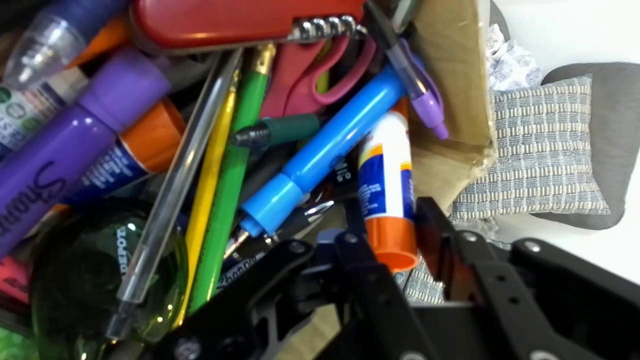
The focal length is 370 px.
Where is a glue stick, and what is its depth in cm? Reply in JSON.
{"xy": [385, 183], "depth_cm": 16.2}
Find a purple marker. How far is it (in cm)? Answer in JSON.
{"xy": [41, 170], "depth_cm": 9.8}
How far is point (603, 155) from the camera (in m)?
1.310
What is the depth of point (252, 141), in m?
0.130
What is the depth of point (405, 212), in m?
0.156
